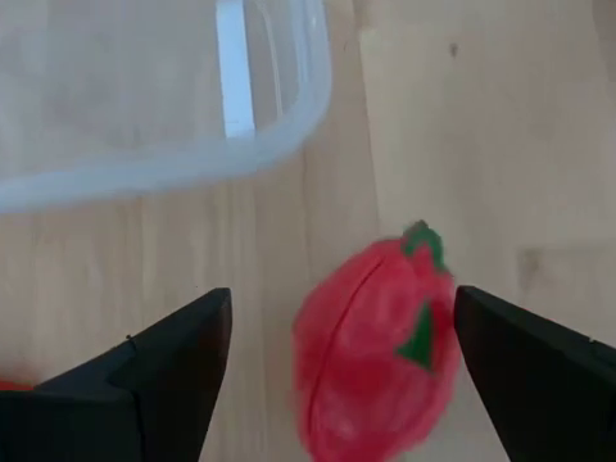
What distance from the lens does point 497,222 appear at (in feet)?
0.50

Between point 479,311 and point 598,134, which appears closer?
point 479,311

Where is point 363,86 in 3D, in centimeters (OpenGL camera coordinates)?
(2.2, 5.8, -16.8)

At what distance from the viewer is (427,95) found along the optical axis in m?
0.17

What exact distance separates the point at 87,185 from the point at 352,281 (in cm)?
11.8

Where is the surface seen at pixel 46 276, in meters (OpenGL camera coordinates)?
(-0.105, -0.018, -0.163)

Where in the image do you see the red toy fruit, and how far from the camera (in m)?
(375, 345), 0.117 m

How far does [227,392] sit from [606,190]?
15.6 centimetres

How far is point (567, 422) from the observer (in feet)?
0.22

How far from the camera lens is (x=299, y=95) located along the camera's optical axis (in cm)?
17.0

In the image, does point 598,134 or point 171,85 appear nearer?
point 598,134

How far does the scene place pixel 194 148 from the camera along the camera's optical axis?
0.17 metres

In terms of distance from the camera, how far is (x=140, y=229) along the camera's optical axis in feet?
0.54

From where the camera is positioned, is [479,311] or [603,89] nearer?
[479,311]

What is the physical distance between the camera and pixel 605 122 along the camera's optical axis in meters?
0.16

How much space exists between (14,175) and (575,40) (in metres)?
0.24

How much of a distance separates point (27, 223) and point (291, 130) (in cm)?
11.6

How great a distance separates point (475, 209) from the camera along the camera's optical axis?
15.4cm
